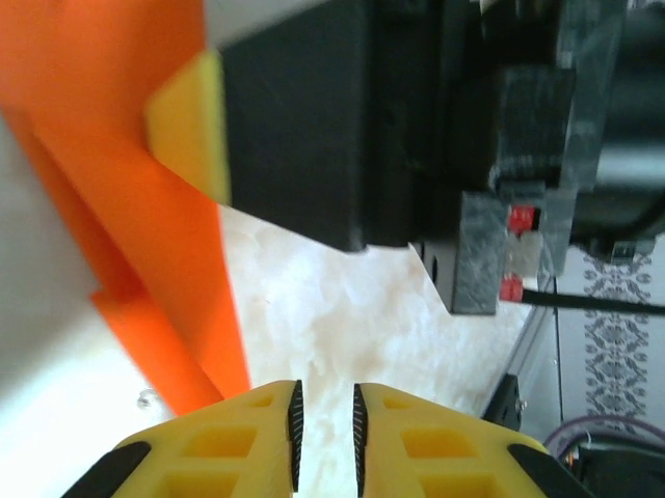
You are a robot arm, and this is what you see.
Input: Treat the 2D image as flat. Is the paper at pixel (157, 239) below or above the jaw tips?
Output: above
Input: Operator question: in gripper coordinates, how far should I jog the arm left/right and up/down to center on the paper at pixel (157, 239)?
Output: 5.2 cm left; 2.1 cm up
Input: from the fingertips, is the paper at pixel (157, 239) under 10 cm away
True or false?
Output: true
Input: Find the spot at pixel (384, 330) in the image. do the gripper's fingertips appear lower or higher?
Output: lower
